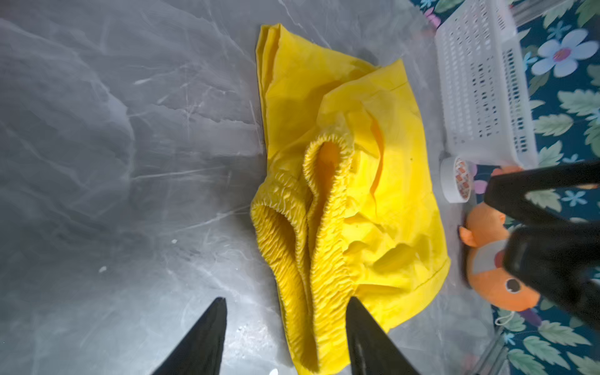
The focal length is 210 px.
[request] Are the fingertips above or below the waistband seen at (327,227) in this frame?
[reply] below
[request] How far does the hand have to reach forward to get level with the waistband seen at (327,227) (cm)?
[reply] 5.7 centimetres
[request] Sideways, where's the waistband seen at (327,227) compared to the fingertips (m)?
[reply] 0.029 metres right
